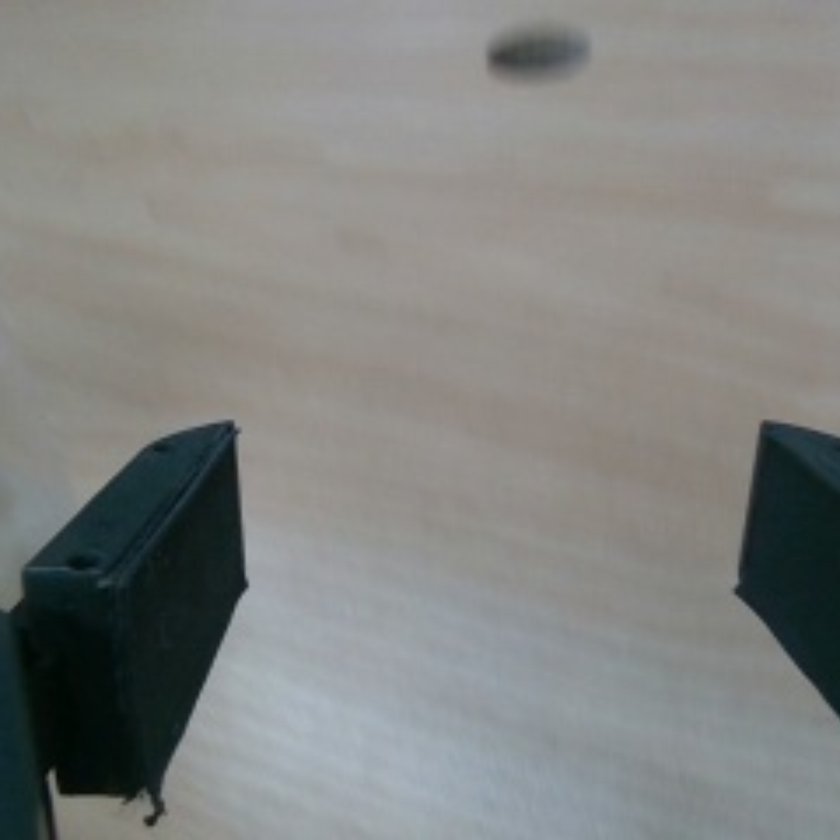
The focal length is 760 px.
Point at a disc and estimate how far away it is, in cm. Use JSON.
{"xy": [537, 50], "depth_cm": 35.3}
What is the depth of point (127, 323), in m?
0.257
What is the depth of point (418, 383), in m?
0.221
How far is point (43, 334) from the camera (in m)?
0.260
